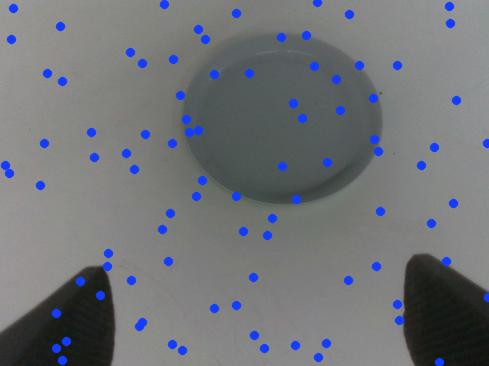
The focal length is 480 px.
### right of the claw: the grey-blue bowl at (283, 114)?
Yes

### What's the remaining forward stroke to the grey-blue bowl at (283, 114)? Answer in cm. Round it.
The forward offset of the grey-blue bowl at (283, 114) from the gripper's fingertips along the gripper's axis is 37 cm.

